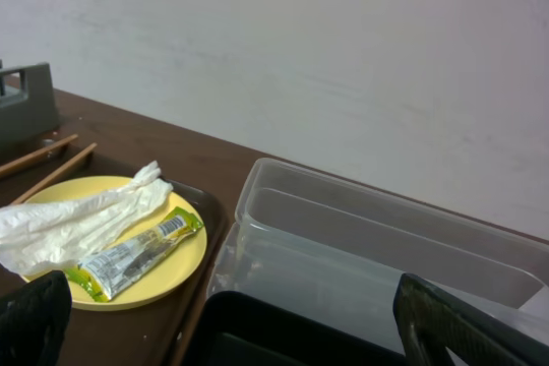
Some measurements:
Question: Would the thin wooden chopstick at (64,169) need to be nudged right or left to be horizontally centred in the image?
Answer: Right.

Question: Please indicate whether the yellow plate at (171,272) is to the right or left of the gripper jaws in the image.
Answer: Left.

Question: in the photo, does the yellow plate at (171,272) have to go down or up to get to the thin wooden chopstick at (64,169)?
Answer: Up.

